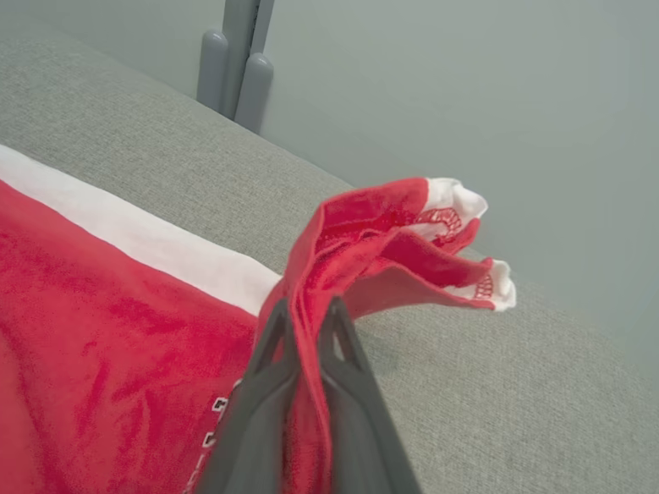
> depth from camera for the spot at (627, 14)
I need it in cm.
41.4 centimetres
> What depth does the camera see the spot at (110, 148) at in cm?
24.9 centimetres
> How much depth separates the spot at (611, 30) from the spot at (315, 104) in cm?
17.5 centimetres
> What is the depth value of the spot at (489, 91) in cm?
50.7 centimetres
